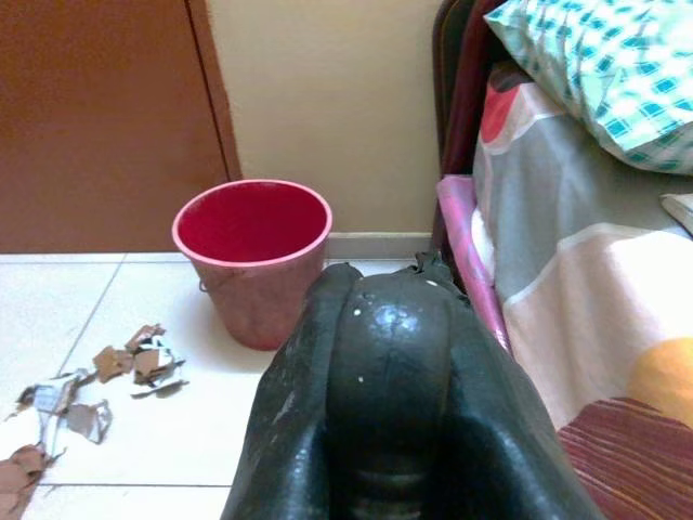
the spot at (461, 54) compared to the spot at (334, 96), nearer ... the spot at (461, 54)
the spot at (611, 463) compared to the spot at (132, 502), nearer ... the spot at (611, 463)
the spot at (480, 176) compared to the spot at (362, 79), nearer ... the spot at (480, 176)
camera-to-spot at (675, 437) distance ... 30cm
distance between the spot at (611, 463) and the spot at (334, 96) ... 75cm
